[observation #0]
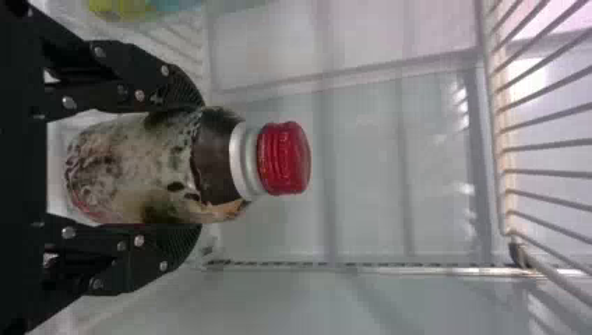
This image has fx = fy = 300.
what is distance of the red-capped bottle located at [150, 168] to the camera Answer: ~5 in
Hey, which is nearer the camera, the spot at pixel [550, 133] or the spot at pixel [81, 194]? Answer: The spot at pixel [81, 194]
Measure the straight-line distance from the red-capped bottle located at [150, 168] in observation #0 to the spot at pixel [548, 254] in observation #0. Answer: ~11 in
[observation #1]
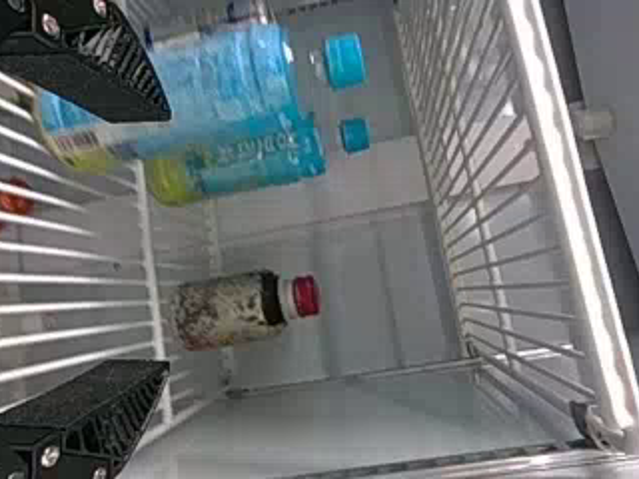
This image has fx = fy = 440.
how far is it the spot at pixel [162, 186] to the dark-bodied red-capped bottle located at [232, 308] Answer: ~5 in
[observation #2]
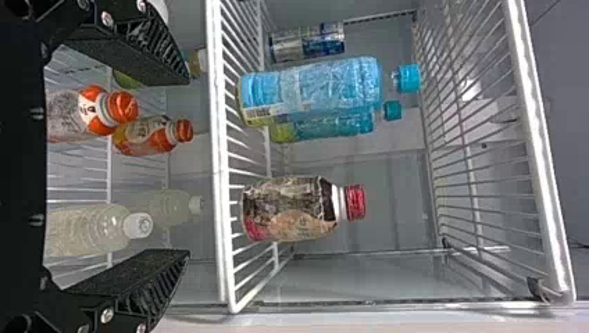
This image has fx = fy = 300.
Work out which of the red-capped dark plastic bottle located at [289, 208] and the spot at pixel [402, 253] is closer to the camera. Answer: The red-capped dark plastic bottle located at [289, 208]
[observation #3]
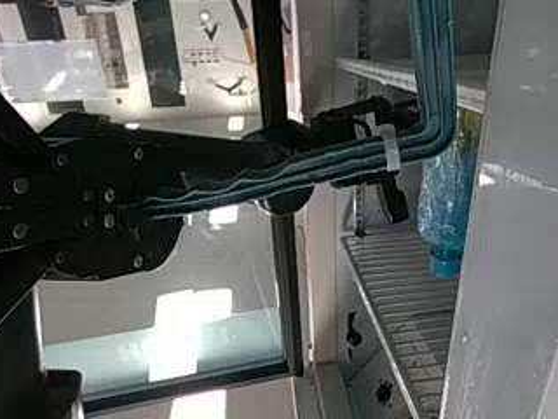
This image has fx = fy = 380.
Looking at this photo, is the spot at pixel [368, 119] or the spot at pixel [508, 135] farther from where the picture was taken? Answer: The spot at pixel [368, 119]
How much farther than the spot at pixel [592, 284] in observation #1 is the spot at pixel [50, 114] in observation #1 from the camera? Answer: ~4 in
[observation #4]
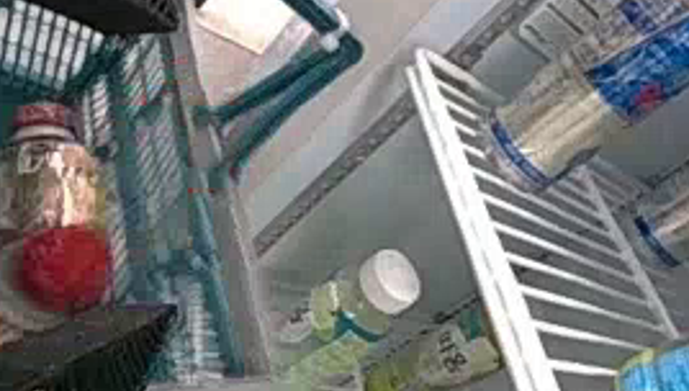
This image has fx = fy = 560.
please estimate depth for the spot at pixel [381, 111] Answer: ~15 in
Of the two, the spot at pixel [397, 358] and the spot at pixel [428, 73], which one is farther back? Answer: The spot at pixel [397, 358]
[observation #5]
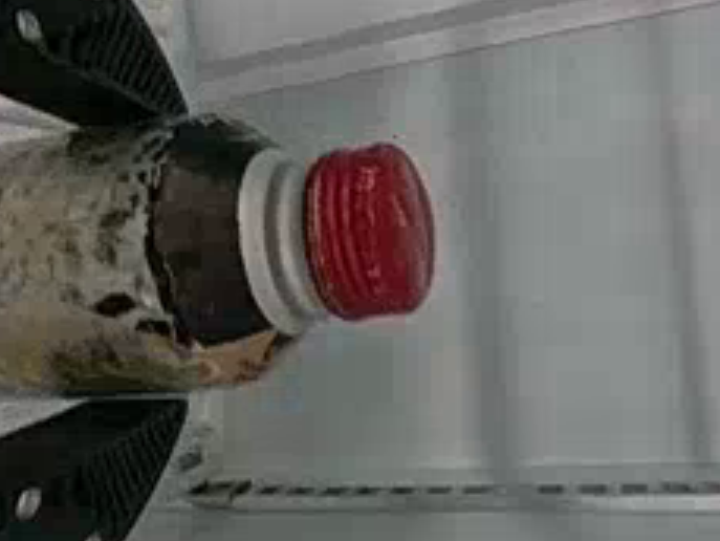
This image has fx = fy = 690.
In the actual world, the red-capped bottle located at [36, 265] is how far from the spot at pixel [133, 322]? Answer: ~1 in
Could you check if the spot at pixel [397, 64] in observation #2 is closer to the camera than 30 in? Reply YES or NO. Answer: YES
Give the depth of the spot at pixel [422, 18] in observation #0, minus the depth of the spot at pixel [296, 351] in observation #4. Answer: -5 in
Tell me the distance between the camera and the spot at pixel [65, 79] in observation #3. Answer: ~23 in
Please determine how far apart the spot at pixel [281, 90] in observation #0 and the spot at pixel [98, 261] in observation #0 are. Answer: ~10 in
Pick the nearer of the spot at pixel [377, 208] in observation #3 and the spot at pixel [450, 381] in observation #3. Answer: The spot at pixel [450, 381] in observation #3
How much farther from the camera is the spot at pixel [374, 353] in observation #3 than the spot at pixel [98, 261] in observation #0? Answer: 25 in
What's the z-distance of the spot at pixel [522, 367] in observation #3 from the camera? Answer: ~4 in
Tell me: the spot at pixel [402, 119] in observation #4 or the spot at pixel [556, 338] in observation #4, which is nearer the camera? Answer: The spot at pixel [556, 338] in observation #4
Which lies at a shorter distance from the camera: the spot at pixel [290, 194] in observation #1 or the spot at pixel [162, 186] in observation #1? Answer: The spot at pixel [162, 186] in observation #1
